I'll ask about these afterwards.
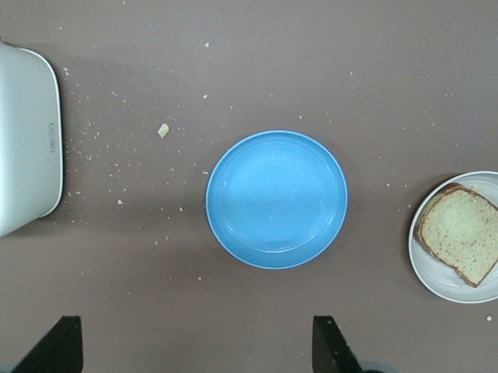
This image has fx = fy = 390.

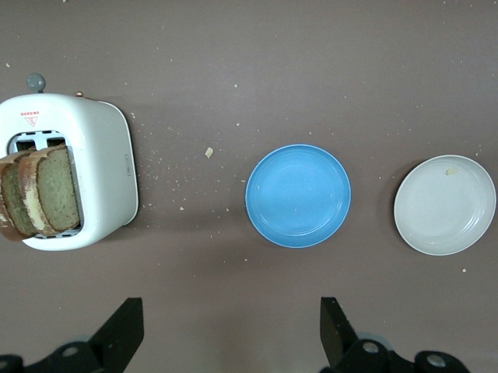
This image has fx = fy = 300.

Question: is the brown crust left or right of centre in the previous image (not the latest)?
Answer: right

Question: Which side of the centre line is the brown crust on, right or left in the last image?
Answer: left

